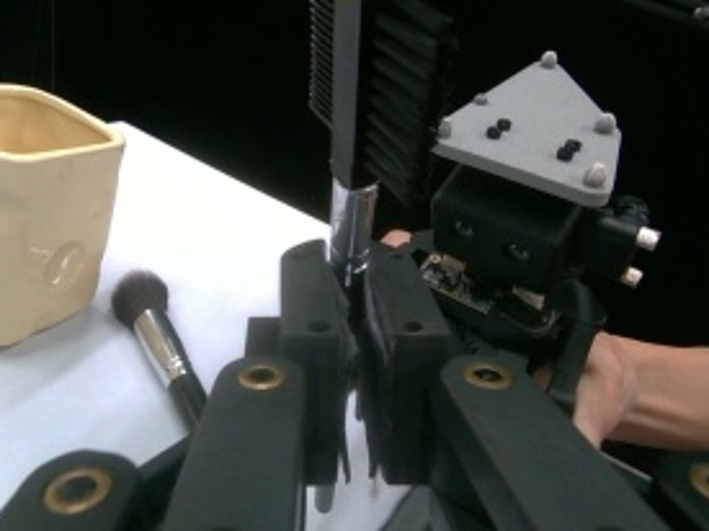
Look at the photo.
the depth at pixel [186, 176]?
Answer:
About 523 mm.
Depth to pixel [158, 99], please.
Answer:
About 1038 mm.
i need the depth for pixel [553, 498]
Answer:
About 54 mm.
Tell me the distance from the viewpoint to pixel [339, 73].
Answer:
About 79 mm.
